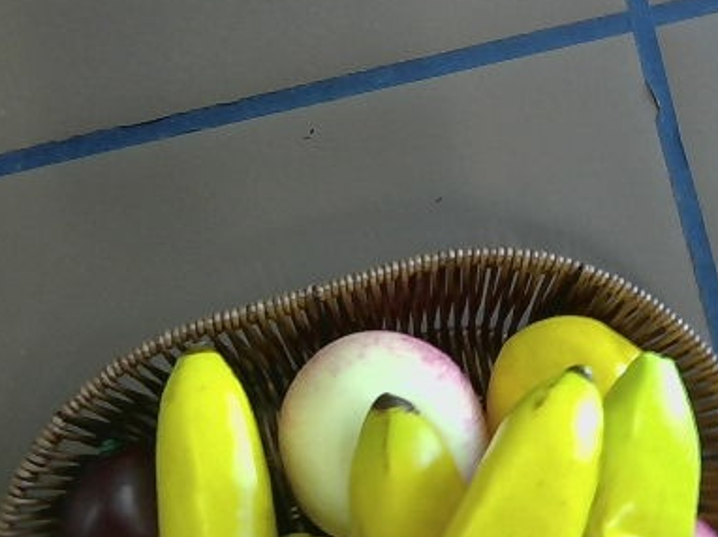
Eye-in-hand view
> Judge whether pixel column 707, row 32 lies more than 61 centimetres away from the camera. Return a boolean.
False
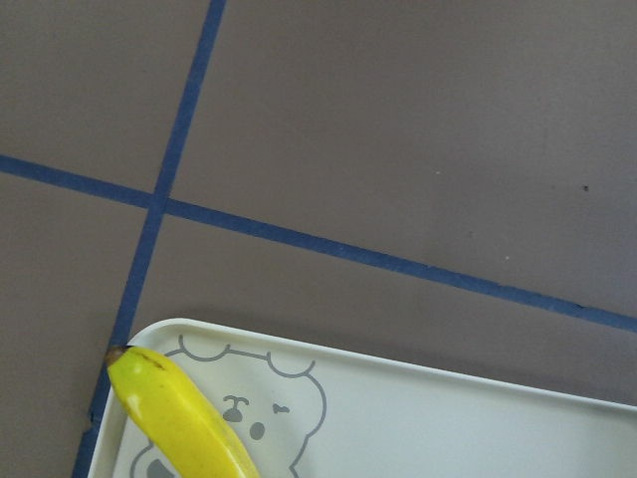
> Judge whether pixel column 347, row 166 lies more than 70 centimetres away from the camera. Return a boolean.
False
